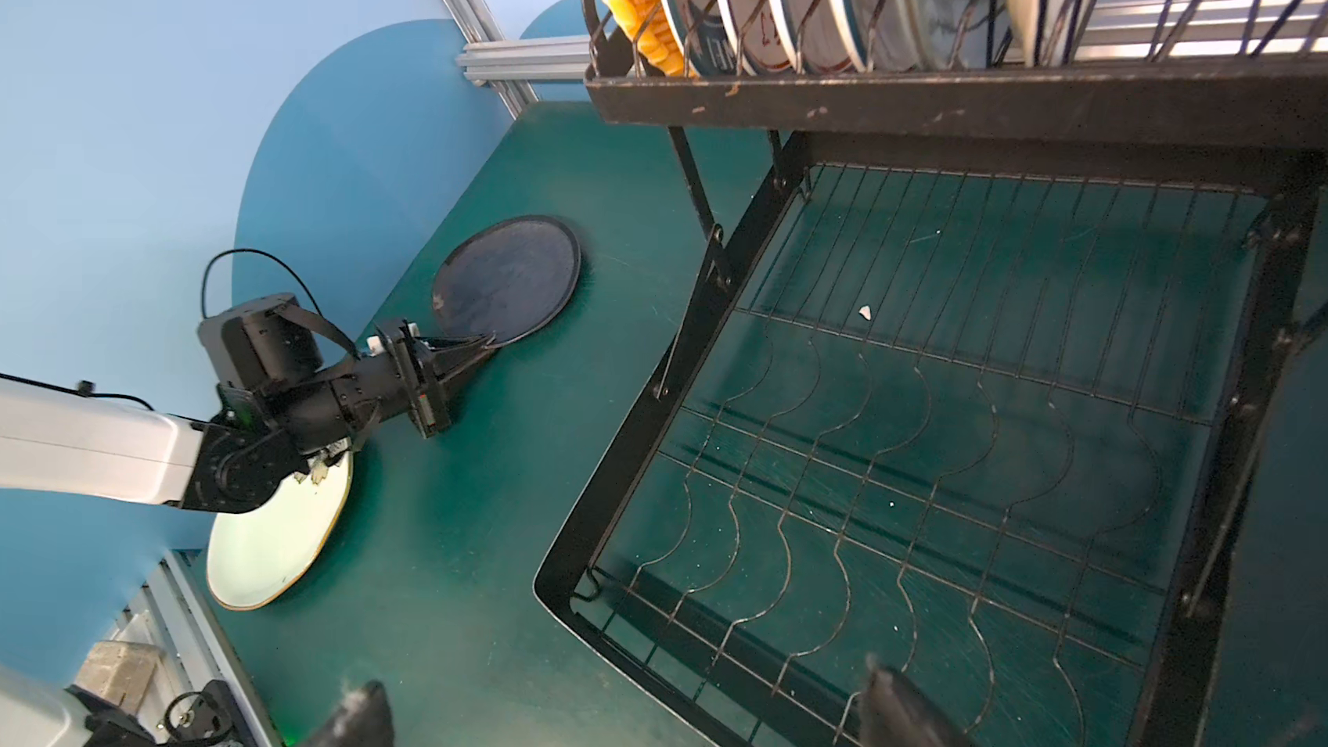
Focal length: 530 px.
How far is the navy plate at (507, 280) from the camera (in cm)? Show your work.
Real size ≈ 18.3 cm
Edge pixels: (435, 319), (578, 245)
Size in the image = √((578 - 435)² + (319 - 245)²) = 161 px
Distance = focal length · real size / size in the image = 530 · 18.3 / 161 = 60.2 cm
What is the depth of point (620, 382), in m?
0.465
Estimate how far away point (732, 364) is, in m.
0.424
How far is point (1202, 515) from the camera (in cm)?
25.4
